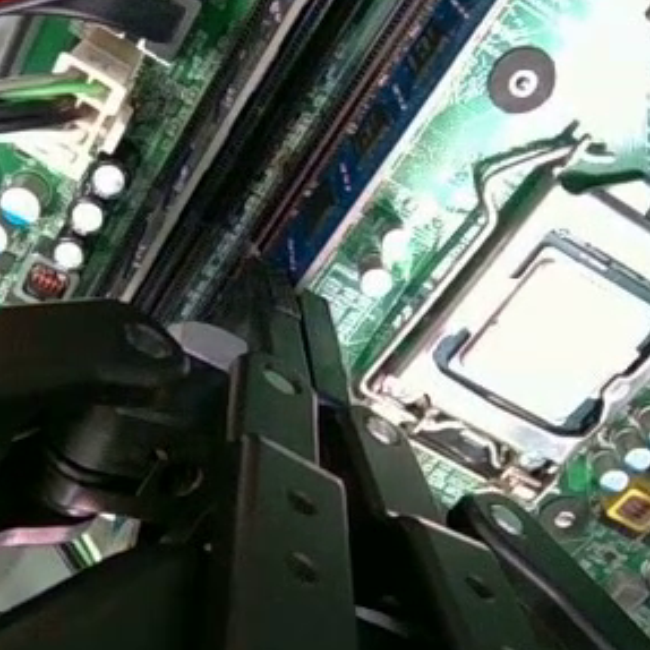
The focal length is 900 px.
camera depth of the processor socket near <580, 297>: 17.8 cm
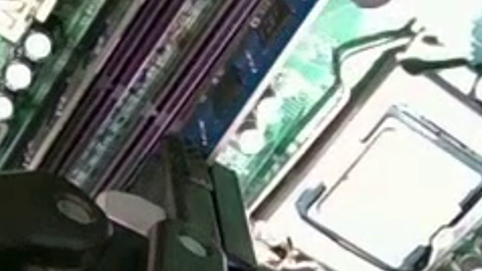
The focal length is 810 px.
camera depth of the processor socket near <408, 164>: 19.7 cm
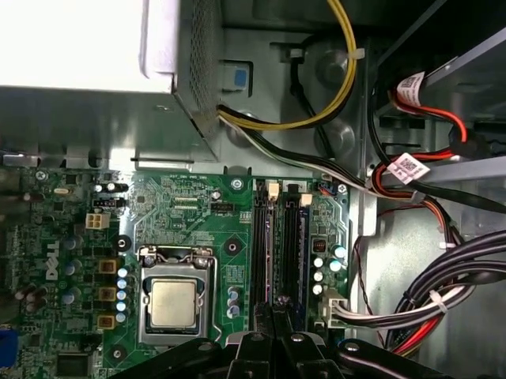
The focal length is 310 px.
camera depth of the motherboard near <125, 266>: 21.0 cm
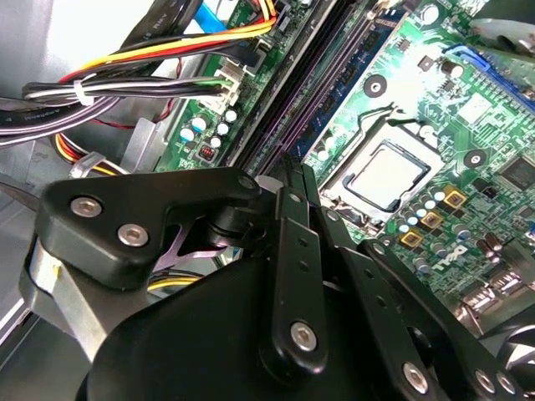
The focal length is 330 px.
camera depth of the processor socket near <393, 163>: 18.9 cm
